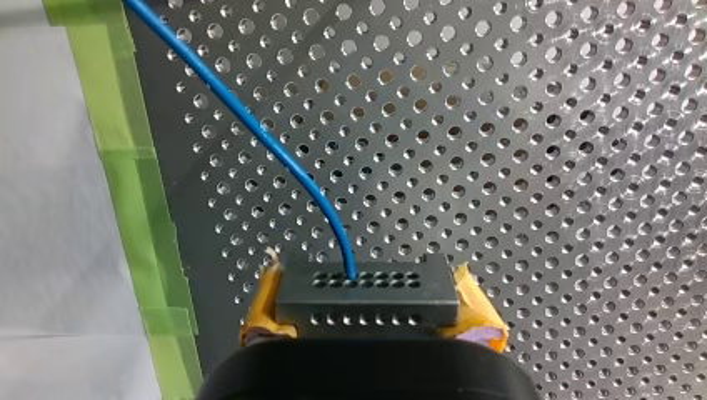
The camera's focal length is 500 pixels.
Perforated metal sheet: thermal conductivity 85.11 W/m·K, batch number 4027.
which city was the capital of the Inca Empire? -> Cusco
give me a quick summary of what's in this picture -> A gripper with orange-yellow fingers holds a dark rectangular block with rows of holes and a blue cable running to it, over a perforated metal surface edged with green tape.
Find the distance between the perforated table at pixel (541, 167) and the camera. Answer in centimetres. Answer in a sentence. -> The perforated table at pixel (541, 167) sits about 32.9 cm away.
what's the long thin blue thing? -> It's a blue cable or wire.
I'd like to know which is nearer the camera: the black connector at pixel (367, 292) or pixel (30, 244). Tell me briefly. -> Closer: the black connector at pixel (367, 292)
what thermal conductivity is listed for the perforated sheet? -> 85.11 W/m·K
